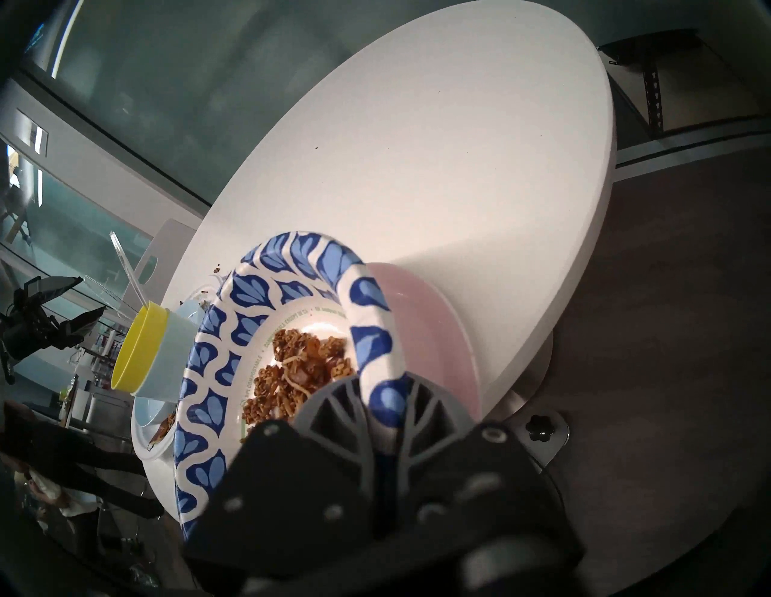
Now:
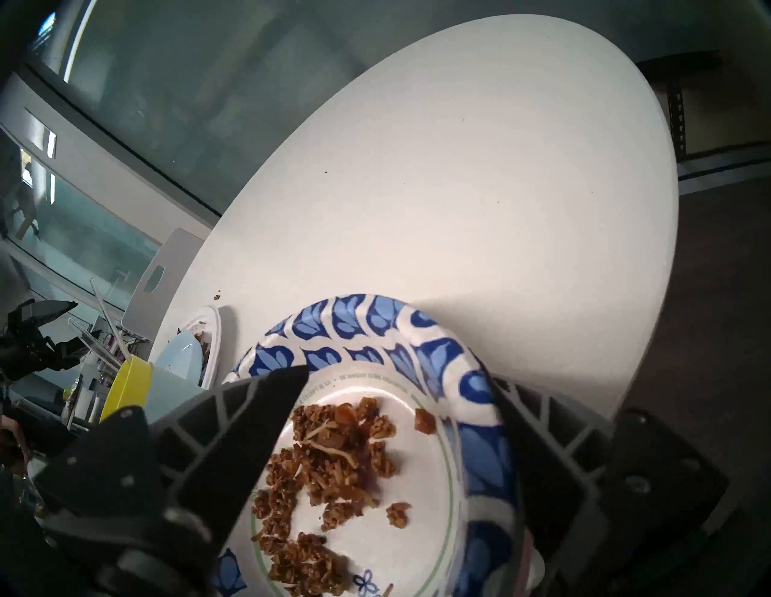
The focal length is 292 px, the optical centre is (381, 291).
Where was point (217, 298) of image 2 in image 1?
[217, 270]
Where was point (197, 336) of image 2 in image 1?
[200, 305]
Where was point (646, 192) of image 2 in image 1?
[585, 127]
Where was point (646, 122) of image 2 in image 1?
[589, 76]
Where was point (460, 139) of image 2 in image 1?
[437, 106]
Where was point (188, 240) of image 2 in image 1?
[180, 231]
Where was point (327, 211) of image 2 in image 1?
[320, 180]
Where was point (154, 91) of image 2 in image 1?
[144, 85]
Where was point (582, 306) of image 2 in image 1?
[533, 215]
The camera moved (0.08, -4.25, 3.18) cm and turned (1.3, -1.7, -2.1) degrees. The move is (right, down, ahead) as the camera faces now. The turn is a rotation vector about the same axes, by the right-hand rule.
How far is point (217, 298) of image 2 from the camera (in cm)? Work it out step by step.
In image 1: (217, 270)
Lens distortion: small
Without the rotation = (217, 270) rotated by (-1.3, 1.7, 2.1) degrees = (229, 271)
Disparity in y = 271 - 298 = -27 px
Pixels from centre = 271 - 291 = -20 px
Depth = (focal length · move down - pixels from centre · move ahead) / disparity = (292 · (-4.25) - (-20) · 3.18) / (-27) = (-1241 - (-63.6)) / (-27) = -1177.4 / (-27) = 43.6 cm
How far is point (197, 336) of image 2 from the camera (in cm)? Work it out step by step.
In image 1: (200, 305)
Lens distortion: too large to triangulate
Depth by eye ≈ 40.8 cm
